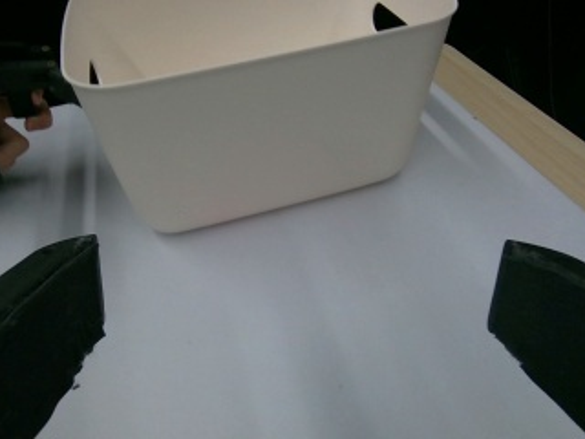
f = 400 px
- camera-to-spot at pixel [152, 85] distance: 21.8 centimeters.
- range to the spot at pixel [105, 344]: 26.7 centimeters.
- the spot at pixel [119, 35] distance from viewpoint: 35.0 centimeters.
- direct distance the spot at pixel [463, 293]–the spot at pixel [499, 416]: 8.2 centimeters.
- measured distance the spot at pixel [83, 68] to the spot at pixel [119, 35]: 9.5 centimeters.
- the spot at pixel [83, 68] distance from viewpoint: 27.6 centimeters.
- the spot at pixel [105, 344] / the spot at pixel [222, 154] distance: 15.7 centimeters.
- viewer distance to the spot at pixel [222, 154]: 27.4 centimeters.
